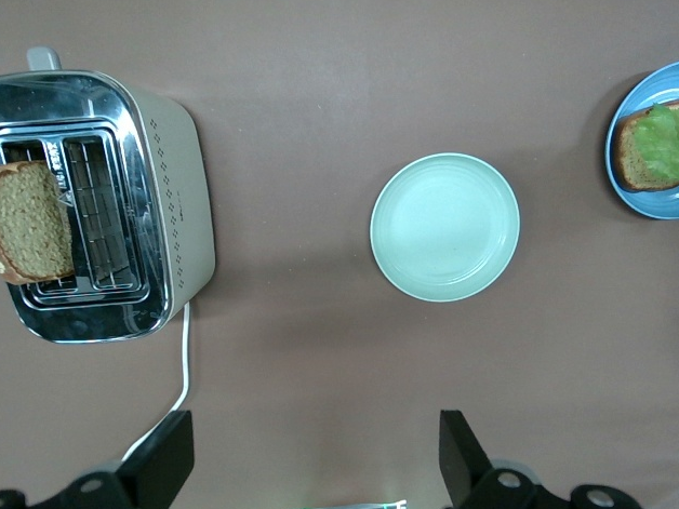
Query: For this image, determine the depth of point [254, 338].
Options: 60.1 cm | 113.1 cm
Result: 60.1 cm
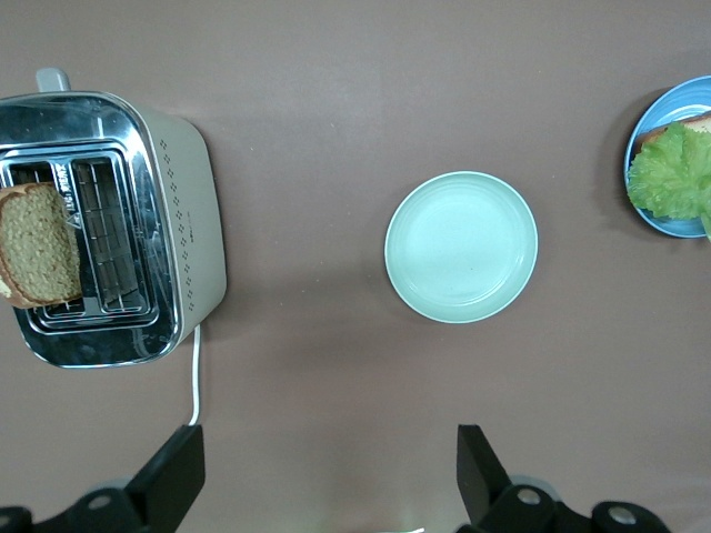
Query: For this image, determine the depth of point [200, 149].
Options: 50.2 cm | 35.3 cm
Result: 50.2 cm
